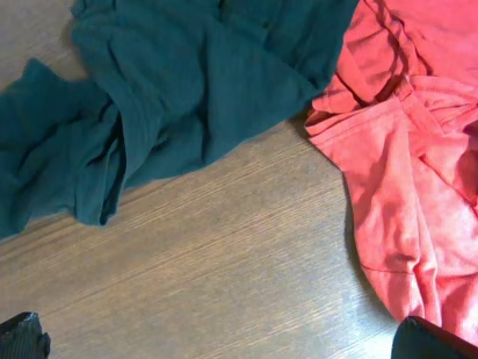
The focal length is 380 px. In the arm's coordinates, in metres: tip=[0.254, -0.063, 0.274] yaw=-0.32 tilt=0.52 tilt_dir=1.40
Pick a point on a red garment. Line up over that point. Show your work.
Red garment: pixel (455, 149)
Spot straight below the gripper: (243, 256)
Error right in the picture ~ 0.192 m
Error up in the picture ~ 0.101 m
Picture right, in the arm's axes = (cos(yaw), sin(yaw)) = (cos(-0.32), sin(-0.32)) = (0.949, -0.315)
Picture up, in the arm's axes = (-sin(yaw), cos(yaw)) = (0.315, 0.949)
Move = error right * picture right + error up * picture up = 0.192 * (0.949, -0.315) + 0.101 * (0.315, 0.949) = (0.214, 0.035) m
Target = tip + move = (0.254, -0.063) + (0.214, 0.035) = (0.468, -0.028) m
Length of the move = sqrt(0.214**2 + 0.035**2) = 0.217 m
Lined up to begin with (within 0.02 m)? 0.217 >= 0.02, so no
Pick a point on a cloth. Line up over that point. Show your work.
Cloth: pixel (210, 59)
Spot straight below the gripper: (243, 256)
Error right in the picture ~ -0.034 m
Error up in the picture ~ 0.198 m
Picture right, in the arm's axes = (cos(yaw), sin(yaw)) = (cos(-0.32), sin(-0.32)) = (0.949, -0.315)
Picture up, in the arm's axes = (-sin(yaw), cos(yaw)) = (0.315, 0.949)
Move = error right * picture right + error up * picture up = -0.034 * (0.949, -0.315) + 0.198 * (0.315, 0.949) = (0.030, 0.199) m
Target = tip + move = (0.254, -0.063) + (0.030, 0.199) = (0.284, 0.136) m
Length of the move = sqrt(0.030**2 + 0.199**2) = 0.201 m
Lined up to begin with (within 0.02 m)? 0.201 >= 0.02, so no
